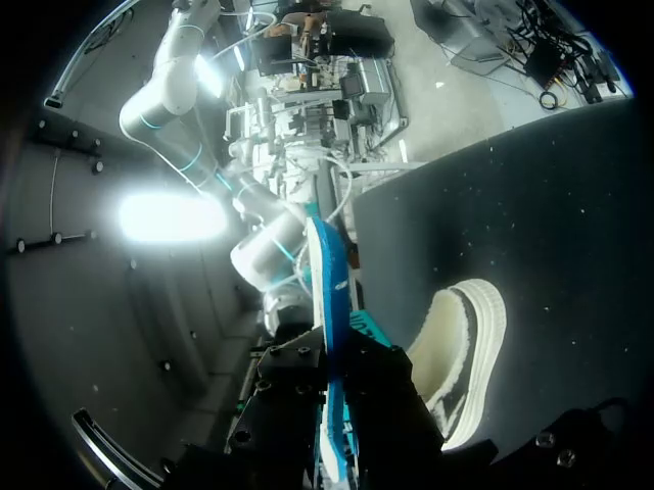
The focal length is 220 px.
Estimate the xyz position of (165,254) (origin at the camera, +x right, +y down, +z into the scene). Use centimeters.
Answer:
(-267.0, 5.1, 266.2)

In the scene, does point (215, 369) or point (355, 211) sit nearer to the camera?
point (355, 211)

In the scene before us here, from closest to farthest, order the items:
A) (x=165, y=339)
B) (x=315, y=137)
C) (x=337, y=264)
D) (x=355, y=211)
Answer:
(x=337, y=264) → (x=355, y=211) → (x=165, y=339) → (x=315, y=137)

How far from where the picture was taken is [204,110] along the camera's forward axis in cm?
360.5

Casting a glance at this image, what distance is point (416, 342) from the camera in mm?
212

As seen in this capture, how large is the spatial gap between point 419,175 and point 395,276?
22.0cm

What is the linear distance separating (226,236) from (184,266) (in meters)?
1.973

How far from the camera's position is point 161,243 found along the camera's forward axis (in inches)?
102.48

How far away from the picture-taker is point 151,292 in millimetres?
2246

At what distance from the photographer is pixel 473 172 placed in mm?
167

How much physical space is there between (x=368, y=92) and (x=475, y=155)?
1.709 m

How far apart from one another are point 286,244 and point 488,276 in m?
0.325

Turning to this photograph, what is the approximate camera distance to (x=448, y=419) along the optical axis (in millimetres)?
148

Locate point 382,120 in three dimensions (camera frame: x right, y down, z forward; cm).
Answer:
(45.4, -120.2, 169.1)

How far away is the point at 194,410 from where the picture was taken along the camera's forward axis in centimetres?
226.3

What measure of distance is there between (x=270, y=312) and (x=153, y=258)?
10.689ft

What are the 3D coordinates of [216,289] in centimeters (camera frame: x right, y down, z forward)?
(-260.4, 84.5, 424.9)

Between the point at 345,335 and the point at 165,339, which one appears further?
the point at 165,339

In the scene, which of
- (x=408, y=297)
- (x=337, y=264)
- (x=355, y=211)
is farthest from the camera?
(x=355, y=211)

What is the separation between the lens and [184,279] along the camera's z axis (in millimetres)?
3139

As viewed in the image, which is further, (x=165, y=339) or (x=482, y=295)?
(x=165, y=339)

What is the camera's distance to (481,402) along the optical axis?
6.29 inches

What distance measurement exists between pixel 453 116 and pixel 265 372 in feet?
4.512
